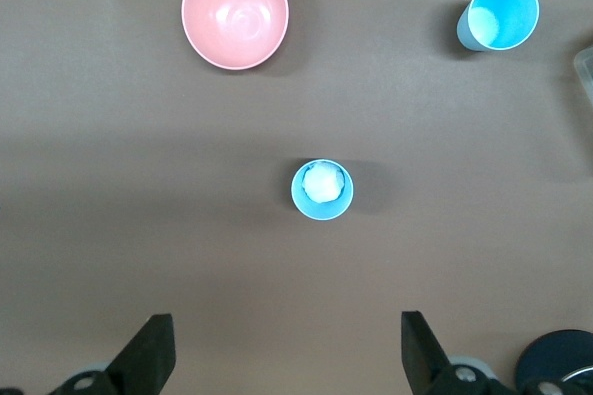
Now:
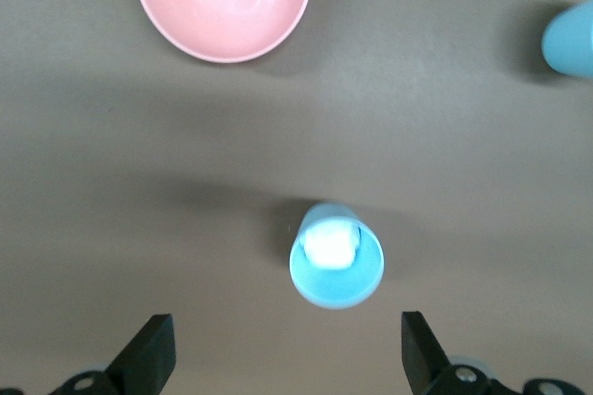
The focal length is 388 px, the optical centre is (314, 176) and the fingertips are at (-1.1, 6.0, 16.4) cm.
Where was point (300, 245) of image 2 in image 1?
[301, 186]
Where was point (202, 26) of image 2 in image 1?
[225, 49]
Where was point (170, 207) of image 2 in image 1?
[215, 173]
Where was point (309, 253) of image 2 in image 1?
[309, 192]
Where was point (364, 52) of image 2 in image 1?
[334, 53]
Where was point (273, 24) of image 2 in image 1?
[269, 41]
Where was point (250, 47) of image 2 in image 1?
[256, 58]
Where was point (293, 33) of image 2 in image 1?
[282, 45]
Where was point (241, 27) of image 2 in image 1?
[250, 46]
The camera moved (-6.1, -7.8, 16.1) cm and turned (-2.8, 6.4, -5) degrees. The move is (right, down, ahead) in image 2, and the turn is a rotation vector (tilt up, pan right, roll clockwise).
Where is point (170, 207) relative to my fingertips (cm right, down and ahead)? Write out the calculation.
Same point in image 1: (215, 173)
Lens distortion: small
Without the rotation = (215, 173) rotated by (2.8, -6.4, 5) degrees = (169, 143)
Disparity in y = 143 - 207 = -64 px
Pixels from centre = 143 - 176 = -33 px
Depth = (focal length * move down - pixels from centre * move ahead) / disparity = (388 * (-7.8) - (-33) * 16.1) / (-64) = (-3026.4 - (-531.3)) / (-64) = -2495.1 / (-64) = 39.0 cm
Right of the camera = (x - centre x) * depth / focal length = (170 - 314) * 39.0 / 388 = -14.5 cm
Down from the camera = (y - centre y) * depth / focal length = (207 - 176) * 39.0 / 388 = 3.1 cm
Offset = (right, down, depth) - fingertips = (-14.5, 3.1, 39.0) - (-1.1, 6.0, 16.4) = (-13.4, -2.9, 22.6) cm
Between the fingers? no
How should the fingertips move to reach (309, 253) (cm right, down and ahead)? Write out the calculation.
Same point in image 1: (309, 192)
Lens distortion: small
Without the rotation = (309, 192) rotated by (2.8, -6.4, 5) degrees = (265, 171)
Disparity in y = 171 - 253 = -82 px
Pixels from centre = 171 - 176 = -5 px
Depth = (focal length * move down - pixels from centre * move ahead) / disparity = (388 * (-7.8) - (-5) * 16.1) / (-82) = (-3026.4 - (-80.5)) / (-82) = -2945.9 / (-82) = 35.9 cm
Right of the camera = (x - centre x) * depth / focal length = (309 - 314) * 35.9 / 388 = -0.5 cm
Down from the camera = (y - centre y) * depth / focal length = (253 - 176) * 35.9 / 388 = 7.1 cm
Offset = (right, down, depth) - fingertips = (-0.5, 7.1, 35.9) - (-1.1, 6.0, 16.4) = (0.6, 1.1, 19.5) cm
Between the fingers? no
